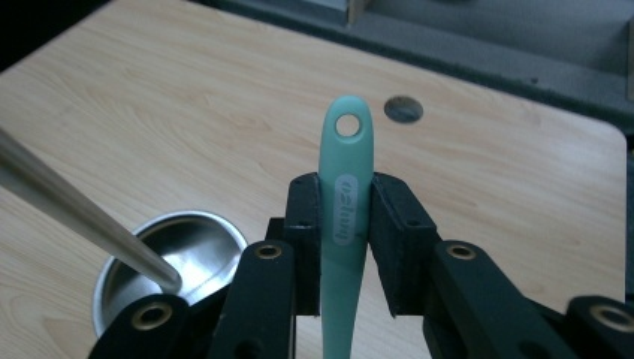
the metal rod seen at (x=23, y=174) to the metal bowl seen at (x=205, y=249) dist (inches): 8
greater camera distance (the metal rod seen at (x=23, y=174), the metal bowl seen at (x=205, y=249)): metal bowl
